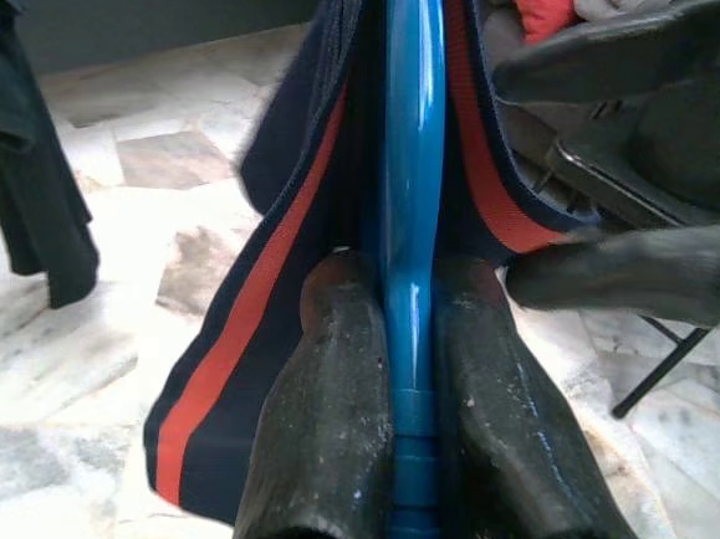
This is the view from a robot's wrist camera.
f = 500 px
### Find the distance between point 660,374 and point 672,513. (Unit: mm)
235 mm.

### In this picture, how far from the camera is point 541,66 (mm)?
148 mm.

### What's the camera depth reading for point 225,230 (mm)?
1152 mm.

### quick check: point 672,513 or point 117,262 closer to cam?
Point 672,513.

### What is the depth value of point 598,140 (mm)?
909 mm.

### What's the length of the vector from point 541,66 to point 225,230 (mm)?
1069 mm.

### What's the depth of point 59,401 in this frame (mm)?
828 mm.

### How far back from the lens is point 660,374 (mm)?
912 mm.

